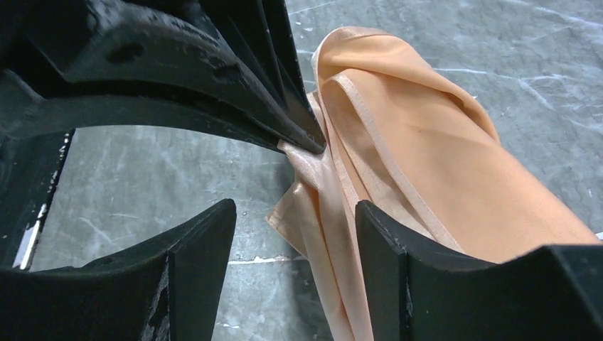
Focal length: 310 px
> How far do I need to slide sideways to line up with the cloth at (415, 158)?
a: 0.072 m to the left b: 0.072 m to the right
b
> What distance along the pointing axis separates the jaws from the cloth?
a: 0.045 m b: 0.021 m c: 0.010 m d: 0.098 m
a
